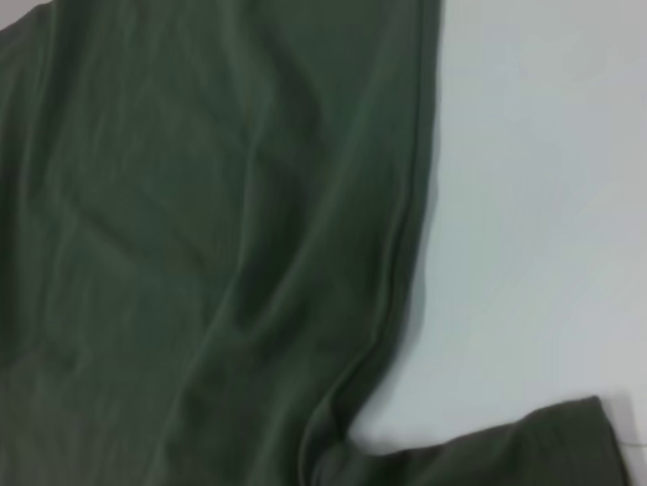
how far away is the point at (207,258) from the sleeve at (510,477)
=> My estimate is 18 centimeters.
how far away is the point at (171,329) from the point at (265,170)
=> My estimate is 9 centimeters.
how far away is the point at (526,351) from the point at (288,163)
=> My estimate is 16 centimeters.
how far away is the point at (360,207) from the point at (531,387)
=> My estimate is 11 centimeters.
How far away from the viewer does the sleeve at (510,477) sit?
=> It's 22 centimeters away.
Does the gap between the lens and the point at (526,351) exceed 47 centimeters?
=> no
